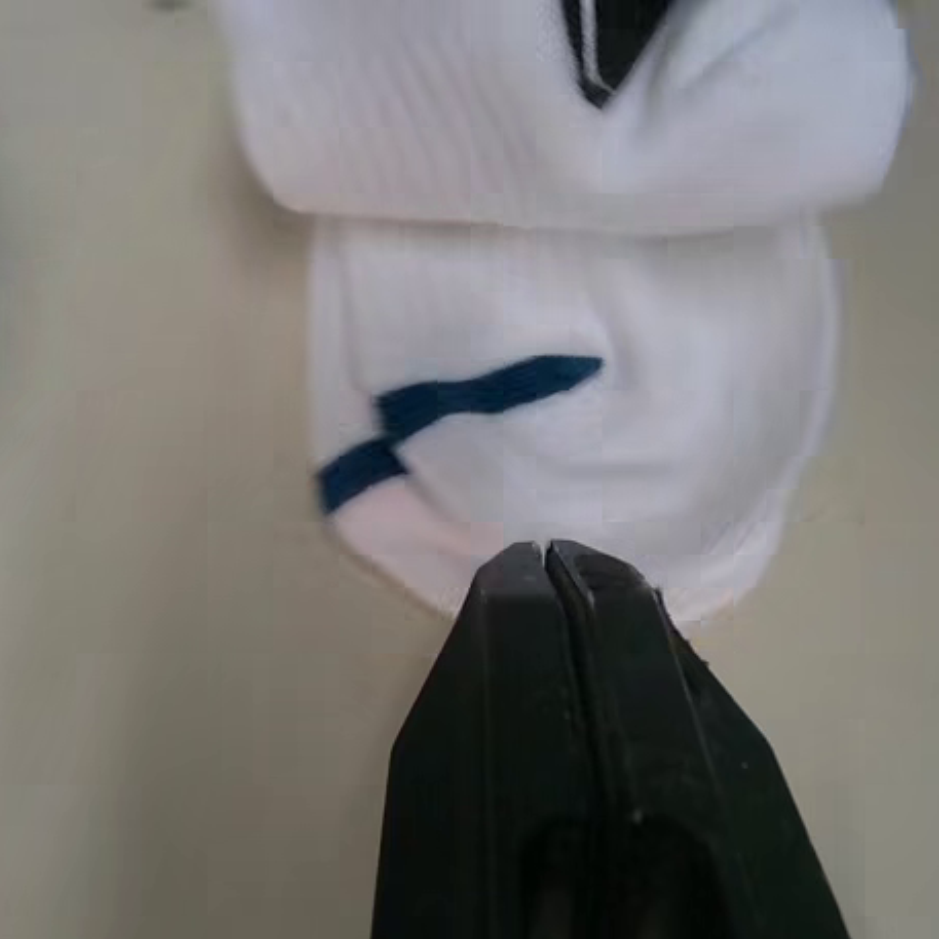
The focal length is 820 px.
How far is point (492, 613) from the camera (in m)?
0.074
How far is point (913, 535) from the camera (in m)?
0.136
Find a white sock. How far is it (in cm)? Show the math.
Pixel: (683, 354)
Edges: (315, 420), (822, 420)
Apparent size = 822 - 315 = 507 px
Actual size ≈ 8.5 cm
Depth = focal length · actual size / apparent size = 820 · 8.5 / 507 = 13.7 cm
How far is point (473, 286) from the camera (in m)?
0.130
